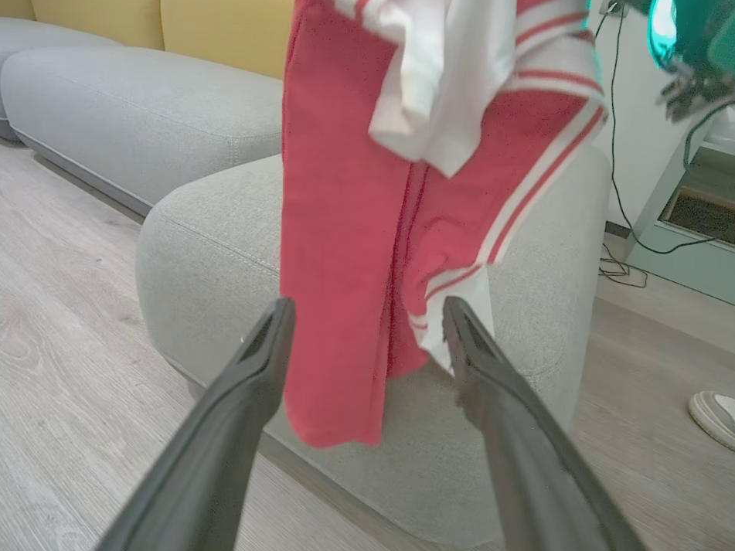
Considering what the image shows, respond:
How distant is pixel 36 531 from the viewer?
46.3cm

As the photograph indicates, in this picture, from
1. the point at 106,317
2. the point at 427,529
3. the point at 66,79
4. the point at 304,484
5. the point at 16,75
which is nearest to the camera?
the point at 427,529

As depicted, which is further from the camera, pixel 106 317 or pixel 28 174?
pixel 28 174

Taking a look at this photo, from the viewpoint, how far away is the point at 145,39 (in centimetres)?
156.6

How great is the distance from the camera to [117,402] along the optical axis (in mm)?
624

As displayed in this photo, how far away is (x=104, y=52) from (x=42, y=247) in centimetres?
68.8

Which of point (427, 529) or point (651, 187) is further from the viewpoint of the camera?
point (651, 187)

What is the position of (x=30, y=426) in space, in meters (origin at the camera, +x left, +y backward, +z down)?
(0.513, -0.570, 0.230)

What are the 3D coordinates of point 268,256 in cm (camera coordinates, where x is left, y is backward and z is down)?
(10.7, -41.1, -2.1)

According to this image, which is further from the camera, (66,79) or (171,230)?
(66,79)

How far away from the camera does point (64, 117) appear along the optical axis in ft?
3.391

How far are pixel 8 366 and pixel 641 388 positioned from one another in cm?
121.7

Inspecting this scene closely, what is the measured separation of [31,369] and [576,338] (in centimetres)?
84.6

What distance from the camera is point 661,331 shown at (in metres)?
0.951

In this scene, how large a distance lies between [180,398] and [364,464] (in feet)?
1.288

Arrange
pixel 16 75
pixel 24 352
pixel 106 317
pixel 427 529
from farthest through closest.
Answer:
1. pixel 16 75
2. pixel 106 317
3. pixel 24 352
4. pixel 427 529

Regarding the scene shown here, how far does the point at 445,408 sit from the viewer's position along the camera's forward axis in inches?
13.38

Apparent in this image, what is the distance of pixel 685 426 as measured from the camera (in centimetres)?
71.2

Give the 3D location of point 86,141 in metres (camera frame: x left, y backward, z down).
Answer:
(0.768, -1.012, -0.365)

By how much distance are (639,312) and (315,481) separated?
0.966 metres

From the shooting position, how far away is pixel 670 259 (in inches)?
46.26

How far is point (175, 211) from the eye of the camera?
482 millimetres

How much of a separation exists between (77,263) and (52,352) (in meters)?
0.293
